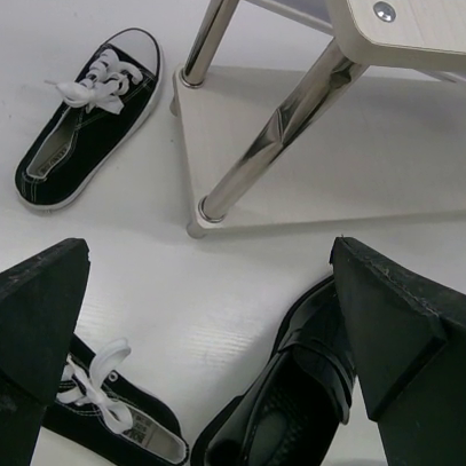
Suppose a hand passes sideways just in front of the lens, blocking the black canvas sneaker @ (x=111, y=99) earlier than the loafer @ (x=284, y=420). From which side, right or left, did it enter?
Left.
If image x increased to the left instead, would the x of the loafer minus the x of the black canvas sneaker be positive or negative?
Negative.
